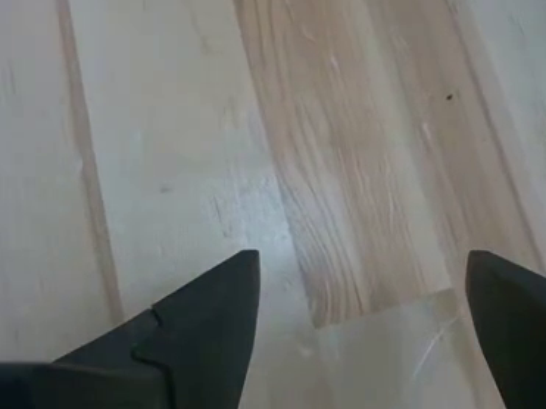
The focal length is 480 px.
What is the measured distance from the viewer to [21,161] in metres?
0.12

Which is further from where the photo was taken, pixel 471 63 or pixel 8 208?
pixel 471 63

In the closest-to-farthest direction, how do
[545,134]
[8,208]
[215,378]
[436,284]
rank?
[215,378], [8,208], [436,284], [545,134]

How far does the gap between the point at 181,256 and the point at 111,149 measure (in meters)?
0.03

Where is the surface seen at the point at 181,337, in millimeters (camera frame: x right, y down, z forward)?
(-12, 18, 67)

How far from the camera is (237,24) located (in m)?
0.14

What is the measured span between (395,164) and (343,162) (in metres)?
0.02

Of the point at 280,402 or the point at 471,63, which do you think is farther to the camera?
the point at 471,63

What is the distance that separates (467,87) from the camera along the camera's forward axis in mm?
155

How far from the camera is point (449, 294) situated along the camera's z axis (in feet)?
0.44

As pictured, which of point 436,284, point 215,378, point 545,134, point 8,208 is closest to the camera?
point 215,378

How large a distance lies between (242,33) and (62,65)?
0.05m

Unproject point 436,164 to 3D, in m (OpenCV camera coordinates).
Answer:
(0.051, -0.013, 0.144)

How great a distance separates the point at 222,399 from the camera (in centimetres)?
8.2

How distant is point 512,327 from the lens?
3.26 inches

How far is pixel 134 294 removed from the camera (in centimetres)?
11.5

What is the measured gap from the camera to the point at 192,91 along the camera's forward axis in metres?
0.13

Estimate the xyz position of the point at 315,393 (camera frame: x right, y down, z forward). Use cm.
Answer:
(1.1, 4.7, 11.9)

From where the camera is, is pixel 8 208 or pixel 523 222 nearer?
pixel 8 208

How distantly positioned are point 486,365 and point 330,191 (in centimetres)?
6.6

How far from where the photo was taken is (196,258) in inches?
4.75
